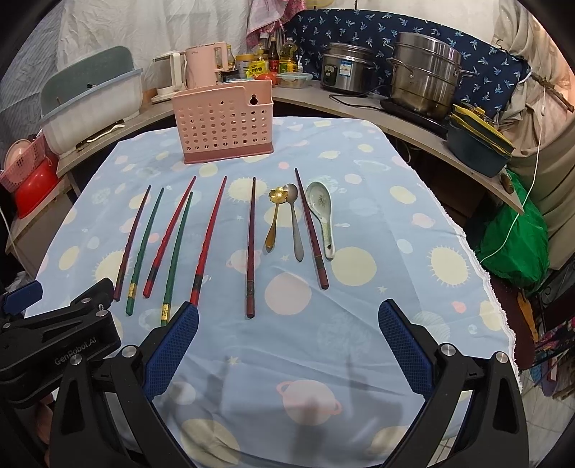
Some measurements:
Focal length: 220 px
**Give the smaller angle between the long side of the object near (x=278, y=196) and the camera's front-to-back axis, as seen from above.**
2 deg

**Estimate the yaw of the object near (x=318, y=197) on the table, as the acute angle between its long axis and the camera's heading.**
8 deg

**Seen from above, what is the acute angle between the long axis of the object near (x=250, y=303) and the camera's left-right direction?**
86 deg

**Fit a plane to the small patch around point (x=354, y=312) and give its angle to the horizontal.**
0 deg

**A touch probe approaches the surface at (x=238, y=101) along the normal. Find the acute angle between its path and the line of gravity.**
87 deg

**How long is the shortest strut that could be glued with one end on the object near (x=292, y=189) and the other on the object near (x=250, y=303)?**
4.3 cm

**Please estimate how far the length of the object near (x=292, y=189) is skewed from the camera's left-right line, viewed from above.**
84 deg

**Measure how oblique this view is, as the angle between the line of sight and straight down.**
45 deg

